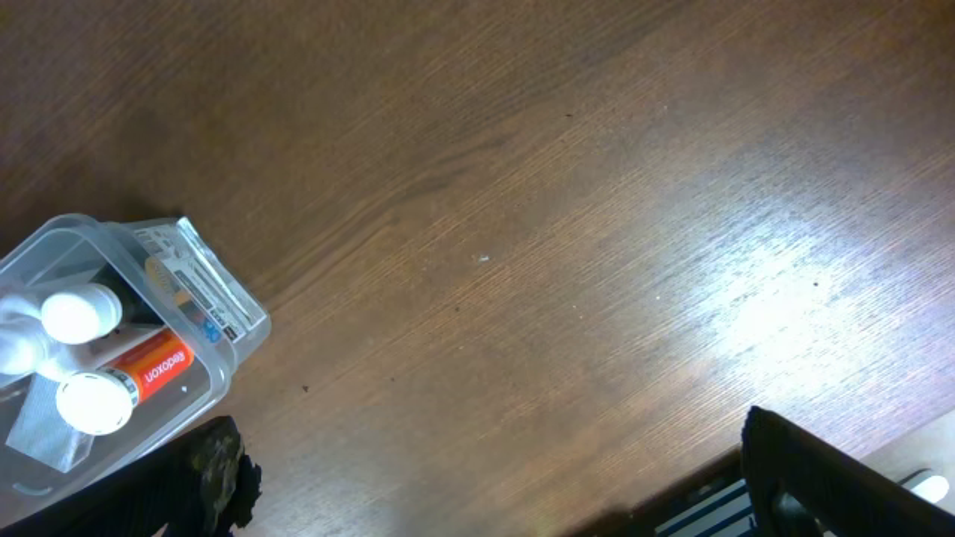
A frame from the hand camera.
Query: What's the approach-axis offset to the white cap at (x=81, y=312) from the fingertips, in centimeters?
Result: approximately 14.6 cm
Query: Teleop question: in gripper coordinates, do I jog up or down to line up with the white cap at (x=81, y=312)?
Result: down
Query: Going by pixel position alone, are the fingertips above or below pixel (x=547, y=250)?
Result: below
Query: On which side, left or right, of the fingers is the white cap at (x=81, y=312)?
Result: left
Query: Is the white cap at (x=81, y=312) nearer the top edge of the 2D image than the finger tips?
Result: yes
